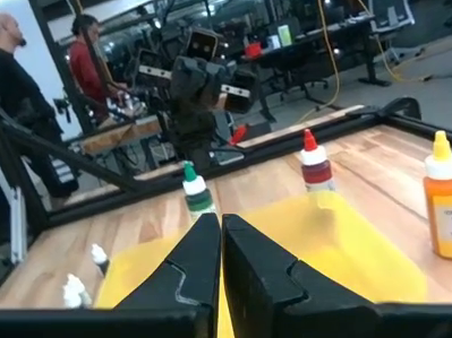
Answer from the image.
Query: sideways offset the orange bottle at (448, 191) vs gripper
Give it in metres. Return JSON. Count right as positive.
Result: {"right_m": 0.213}
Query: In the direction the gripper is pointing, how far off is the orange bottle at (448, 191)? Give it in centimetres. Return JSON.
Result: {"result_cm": 19.4}
